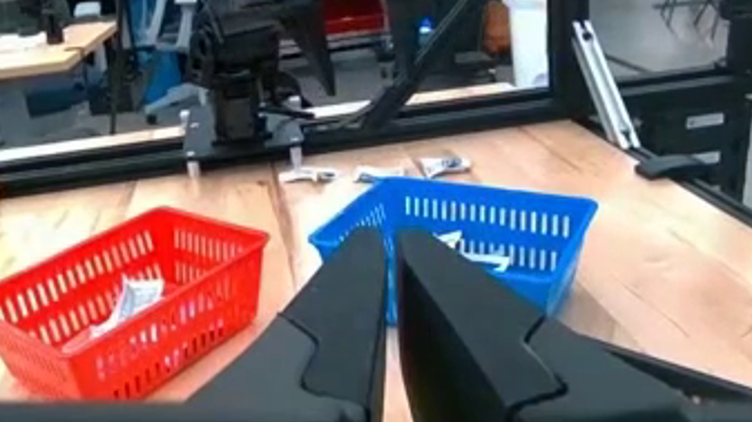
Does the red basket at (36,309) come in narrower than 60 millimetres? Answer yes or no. No
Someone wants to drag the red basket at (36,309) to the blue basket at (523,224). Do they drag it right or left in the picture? Right
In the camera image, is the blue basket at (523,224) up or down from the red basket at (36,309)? Up
